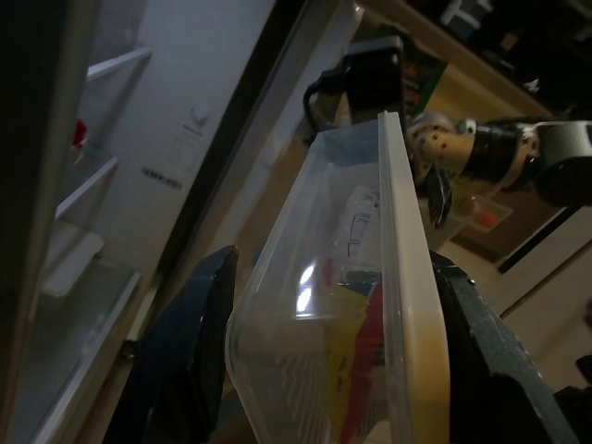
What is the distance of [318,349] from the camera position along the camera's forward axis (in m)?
0.092

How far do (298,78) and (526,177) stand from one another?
1.141 ft

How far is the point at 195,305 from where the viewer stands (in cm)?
7.9

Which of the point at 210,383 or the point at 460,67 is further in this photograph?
the point at 460,67

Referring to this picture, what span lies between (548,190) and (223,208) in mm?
505

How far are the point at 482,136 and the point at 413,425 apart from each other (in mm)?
327

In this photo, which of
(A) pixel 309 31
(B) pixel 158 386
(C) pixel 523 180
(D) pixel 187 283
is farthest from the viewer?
(A) pixel 309 31

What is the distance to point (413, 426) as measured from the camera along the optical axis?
2.51 inches

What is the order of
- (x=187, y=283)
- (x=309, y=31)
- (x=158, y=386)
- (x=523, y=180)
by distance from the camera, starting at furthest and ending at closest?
(x=309, y=31), (x=523, y=180), (x=187, y=283), (x=158, y=386)

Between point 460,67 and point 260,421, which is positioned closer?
point 260,421

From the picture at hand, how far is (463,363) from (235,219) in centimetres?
64.2

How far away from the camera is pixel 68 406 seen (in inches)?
21.38

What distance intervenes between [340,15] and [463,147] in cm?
29.0

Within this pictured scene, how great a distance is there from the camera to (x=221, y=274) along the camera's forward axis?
93mm

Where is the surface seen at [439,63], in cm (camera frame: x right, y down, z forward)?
(21.5, -24.1, 58.0)

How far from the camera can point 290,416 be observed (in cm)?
10.2

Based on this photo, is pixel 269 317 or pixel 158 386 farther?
pixel 269 317

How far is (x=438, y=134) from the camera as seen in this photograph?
13.13 inches

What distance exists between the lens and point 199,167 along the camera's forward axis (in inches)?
25.51

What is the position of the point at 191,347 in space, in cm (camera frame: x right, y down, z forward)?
(-2.0, 2.4, 6.9)

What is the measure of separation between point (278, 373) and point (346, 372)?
17 millimetres

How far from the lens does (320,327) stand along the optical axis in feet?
0.301

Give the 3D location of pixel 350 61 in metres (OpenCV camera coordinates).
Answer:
(0.038, -0.122, 0.291)
